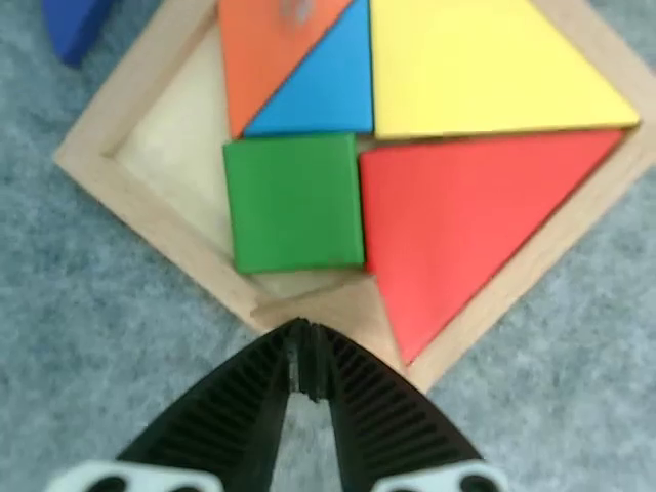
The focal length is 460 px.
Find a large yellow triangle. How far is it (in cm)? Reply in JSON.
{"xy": [483, 60], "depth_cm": 11.7}
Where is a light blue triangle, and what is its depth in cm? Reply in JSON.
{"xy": [323, 93], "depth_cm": 11.9}
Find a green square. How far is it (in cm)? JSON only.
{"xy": [295, 200], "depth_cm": 12.4}
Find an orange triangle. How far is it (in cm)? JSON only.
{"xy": [272, 52], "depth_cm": 11.8}
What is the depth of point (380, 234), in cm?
12.5
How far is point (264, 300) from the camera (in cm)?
13.2
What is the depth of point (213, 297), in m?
0.140
